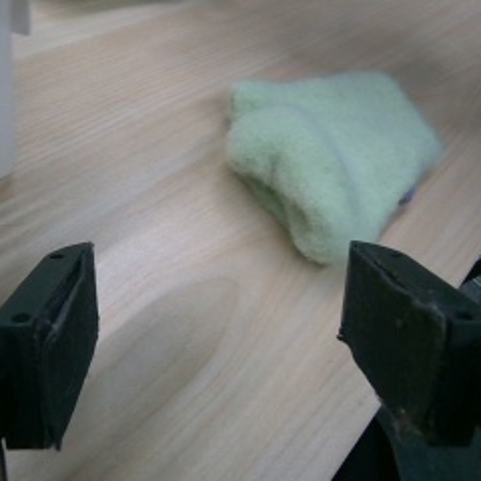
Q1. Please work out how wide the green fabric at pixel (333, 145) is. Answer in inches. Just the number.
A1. 2.9

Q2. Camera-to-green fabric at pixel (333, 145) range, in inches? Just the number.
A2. 6.4

